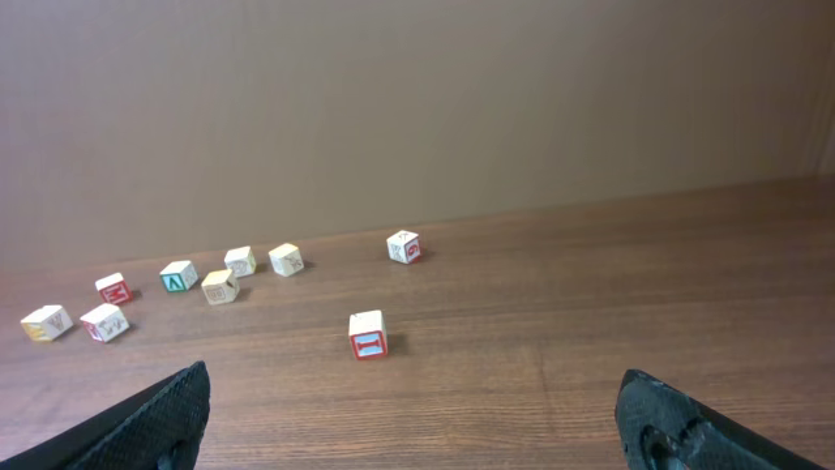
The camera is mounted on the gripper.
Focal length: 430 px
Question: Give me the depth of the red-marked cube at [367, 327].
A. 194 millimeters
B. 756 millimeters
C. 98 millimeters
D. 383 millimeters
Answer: D

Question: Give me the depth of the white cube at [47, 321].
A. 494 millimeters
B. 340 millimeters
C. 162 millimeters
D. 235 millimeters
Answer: A

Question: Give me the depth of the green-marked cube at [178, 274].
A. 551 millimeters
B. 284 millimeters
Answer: A

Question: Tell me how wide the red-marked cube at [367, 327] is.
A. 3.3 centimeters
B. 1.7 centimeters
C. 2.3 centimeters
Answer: A

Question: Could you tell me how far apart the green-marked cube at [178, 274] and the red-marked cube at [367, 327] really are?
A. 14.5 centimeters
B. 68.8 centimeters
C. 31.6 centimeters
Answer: C

